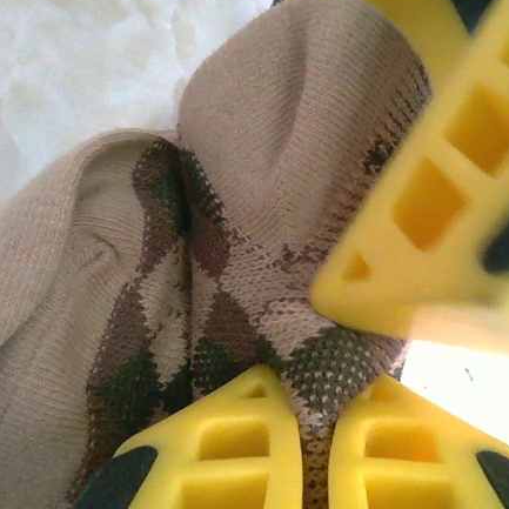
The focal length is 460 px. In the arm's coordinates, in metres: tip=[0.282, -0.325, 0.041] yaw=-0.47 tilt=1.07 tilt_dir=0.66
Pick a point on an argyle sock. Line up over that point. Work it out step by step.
Argyle sock: pixel (236, 299)
Spot straight below the gripper: (314, 399)
Offset right in the image: about -0.022 m
Offset up in the image: about 0.016 m
Image right, in the arm's axes = (cos(yaw), sin(yaw)) = (cos(-0.47), sin(-0.47)) = (0.892, -0.453)
Image up, in the arm's axes = (-sin(yaw), cos(yaw)) = (0.453, 0.892)
Move = offset right * image right + offset up * image up = -0.022 * (0.892, -0.453) + 0.016 * (0.453, 0.892) = (-0.012, 0.024) m
Target = tip + move = (0.282, -0.325) + (-0.012, 0.024) = (0.270, -0.301) m
Distance to move = sqrt((-0.012)^2 + 0.024^2) = 0.027 m
Lined up before the move (within 0.02 m)? 0.027 >= 0.02, so no
